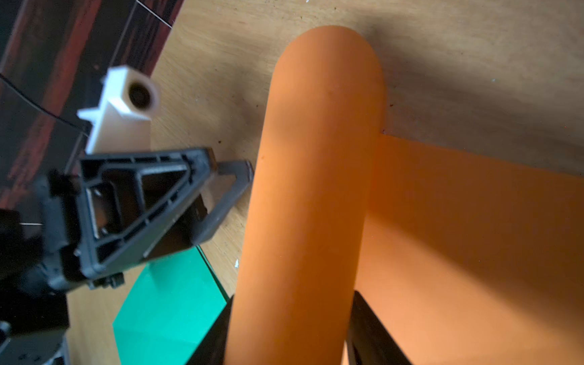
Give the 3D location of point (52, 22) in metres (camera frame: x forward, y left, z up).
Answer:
(0.350, 0.384, 0.239)

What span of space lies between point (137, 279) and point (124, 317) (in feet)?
0.166

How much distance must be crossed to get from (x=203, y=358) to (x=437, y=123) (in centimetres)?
16.8

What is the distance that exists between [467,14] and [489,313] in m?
0.171

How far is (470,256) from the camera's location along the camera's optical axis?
129 millimetres

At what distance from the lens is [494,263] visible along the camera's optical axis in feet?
0.405

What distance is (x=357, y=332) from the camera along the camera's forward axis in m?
0.077

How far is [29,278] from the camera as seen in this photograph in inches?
6.25

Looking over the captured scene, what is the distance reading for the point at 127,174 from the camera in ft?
0.443

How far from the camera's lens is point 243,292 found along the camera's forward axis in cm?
6.7

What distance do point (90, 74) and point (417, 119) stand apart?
1.799 feet

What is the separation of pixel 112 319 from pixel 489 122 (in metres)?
0.471

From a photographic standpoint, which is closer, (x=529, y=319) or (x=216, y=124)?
(x=529, y=319)

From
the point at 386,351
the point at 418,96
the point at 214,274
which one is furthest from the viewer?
the point at 214,274

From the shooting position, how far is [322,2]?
0.711 ft

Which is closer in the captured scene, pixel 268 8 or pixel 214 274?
pixel 214 274

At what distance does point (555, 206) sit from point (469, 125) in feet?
0.180

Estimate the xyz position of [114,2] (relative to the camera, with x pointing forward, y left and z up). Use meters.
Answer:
(0.387, 0.315, 0.297)

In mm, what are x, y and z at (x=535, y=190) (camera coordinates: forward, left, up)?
(120, -127, -4)

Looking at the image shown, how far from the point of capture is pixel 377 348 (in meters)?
0.066

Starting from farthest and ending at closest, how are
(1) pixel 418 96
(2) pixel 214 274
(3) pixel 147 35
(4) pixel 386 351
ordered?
1. (3) pixel 147 35
2. (2) pixel 214 274
3. (1) pixel 418 96
4. (4) pixel 386 351

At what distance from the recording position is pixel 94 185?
0.125 meters

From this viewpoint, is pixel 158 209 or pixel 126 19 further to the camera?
pixel 126 19
